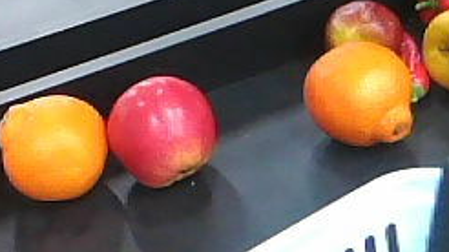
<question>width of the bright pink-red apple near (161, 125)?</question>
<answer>4 inches</answer>
